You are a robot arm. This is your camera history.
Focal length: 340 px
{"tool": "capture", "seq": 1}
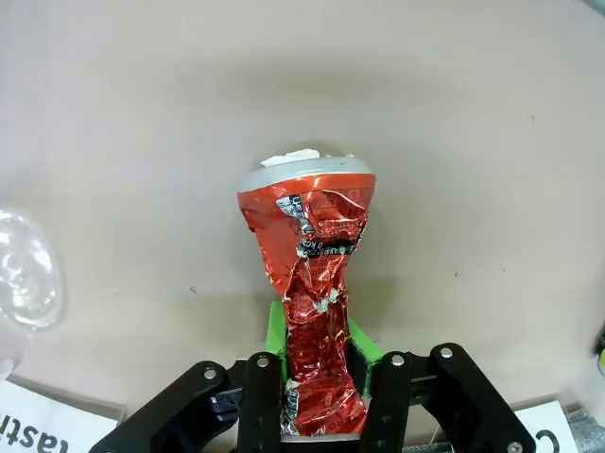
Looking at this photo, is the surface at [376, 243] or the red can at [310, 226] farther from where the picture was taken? surface at [376, 243]
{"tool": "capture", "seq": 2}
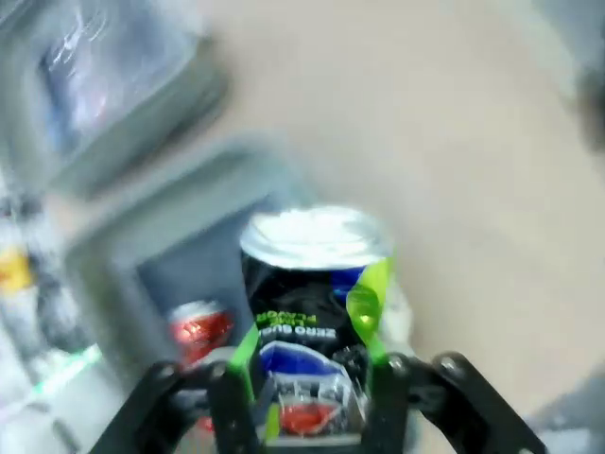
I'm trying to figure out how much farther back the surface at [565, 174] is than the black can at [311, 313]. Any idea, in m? 0.171
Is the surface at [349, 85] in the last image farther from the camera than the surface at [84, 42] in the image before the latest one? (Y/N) Y.
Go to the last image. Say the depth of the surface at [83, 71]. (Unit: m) 0.319
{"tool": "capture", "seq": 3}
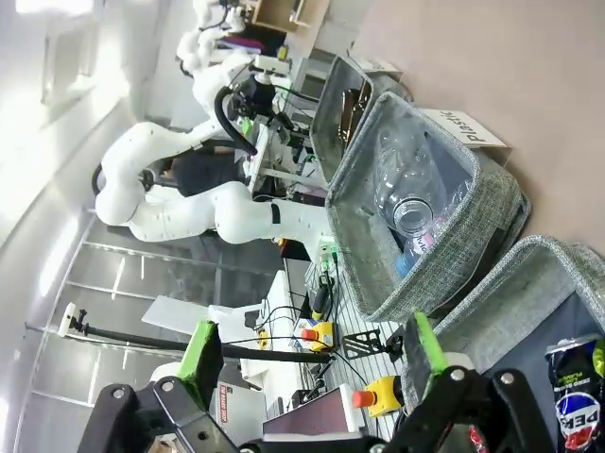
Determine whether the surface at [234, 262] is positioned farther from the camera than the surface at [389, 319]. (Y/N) Y.
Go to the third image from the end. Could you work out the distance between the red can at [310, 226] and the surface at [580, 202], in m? 0.180
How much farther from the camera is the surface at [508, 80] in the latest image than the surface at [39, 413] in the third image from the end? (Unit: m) 0.188
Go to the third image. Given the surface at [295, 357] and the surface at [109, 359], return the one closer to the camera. surface at [295, 357]
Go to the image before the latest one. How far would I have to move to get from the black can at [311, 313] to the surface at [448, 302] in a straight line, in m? 0.235
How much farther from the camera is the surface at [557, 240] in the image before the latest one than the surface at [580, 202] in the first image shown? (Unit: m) 0.122
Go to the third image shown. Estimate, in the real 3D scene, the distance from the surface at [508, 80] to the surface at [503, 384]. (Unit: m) 0.407
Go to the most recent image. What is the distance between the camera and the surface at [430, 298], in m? 0.342
